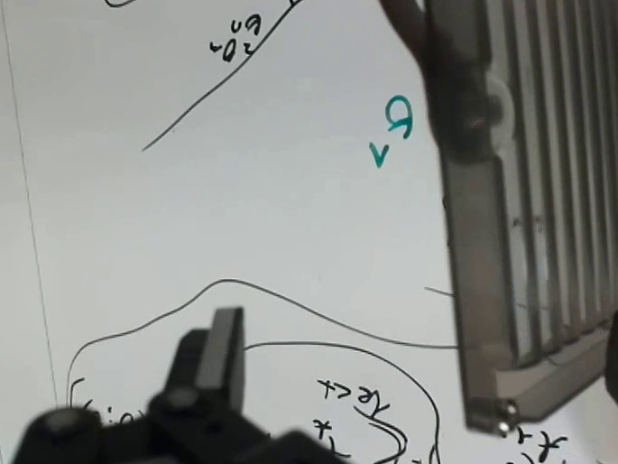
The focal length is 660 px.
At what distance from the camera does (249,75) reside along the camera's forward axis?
0.687 metres

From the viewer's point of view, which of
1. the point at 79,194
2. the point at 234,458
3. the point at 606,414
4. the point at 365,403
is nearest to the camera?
the point at 234,458

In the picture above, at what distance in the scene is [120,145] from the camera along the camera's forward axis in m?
0.789

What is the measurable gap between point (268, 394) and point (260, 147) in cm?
26.9

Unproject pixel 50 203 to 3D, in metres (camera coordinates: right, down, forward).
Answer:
(-0.340, -0.037, 0.863)

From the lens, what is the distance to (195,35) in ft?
2.346

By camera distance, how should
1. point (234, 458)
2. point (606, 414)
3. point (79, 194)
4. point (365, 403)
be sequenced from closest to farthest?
point (234, 458) → point (606, 414) → point (365, 403) → point (79, 194)

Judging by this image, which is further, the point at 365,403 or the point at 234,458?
the point at 365,403

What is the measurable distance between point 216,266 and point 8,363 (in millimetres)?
422

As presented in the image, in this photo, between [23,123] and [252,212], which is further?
[23,123]

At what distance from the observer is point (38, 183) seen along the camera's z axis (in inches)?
34.18

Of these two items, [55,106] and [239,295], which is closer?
[239,295]

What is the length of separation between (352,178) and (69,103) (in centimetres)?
40.1

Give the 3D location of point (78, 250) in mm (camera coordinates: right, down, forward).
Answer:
(-296, 24, 845)

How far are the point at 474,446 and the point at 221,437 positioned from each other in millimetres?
559

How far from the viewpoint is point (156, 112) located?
29.71 inches

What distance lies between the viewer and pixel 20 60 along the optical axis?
0.861 m

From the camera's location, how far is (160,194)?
2.509 ft

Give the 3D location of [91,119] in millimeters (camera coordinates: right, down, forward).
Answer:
(-266, -137, 808)

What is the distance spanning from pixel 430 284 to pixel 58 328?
53.1 centimetres

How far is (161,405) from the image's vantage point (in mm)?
112

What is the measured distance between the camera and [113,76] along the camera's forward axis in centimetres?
78.2

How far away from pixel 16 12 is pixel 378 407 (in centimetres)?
66.8
